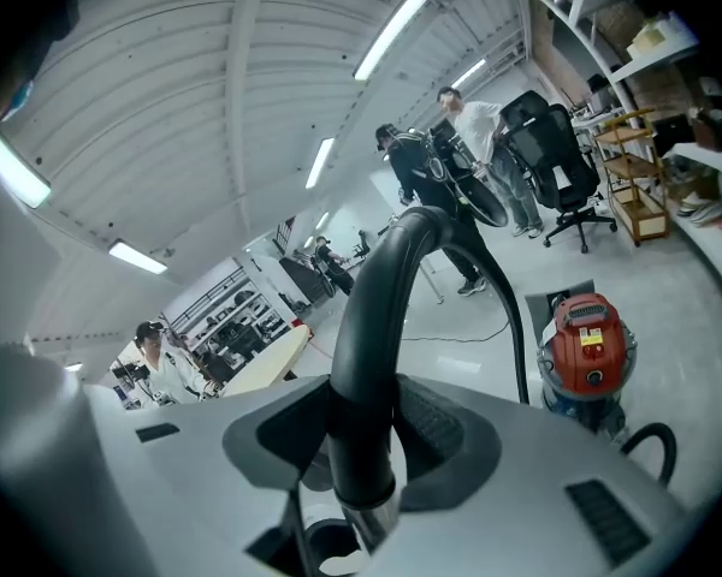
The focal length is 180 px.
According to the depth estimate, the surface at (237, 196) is 7.7 feet from the camera.
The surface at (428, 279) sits 5.3 feet from the camera.
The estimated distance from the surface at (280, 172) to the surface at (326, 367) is 10.4 feet.
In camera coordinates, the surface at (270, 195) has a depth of 10.1 feet.
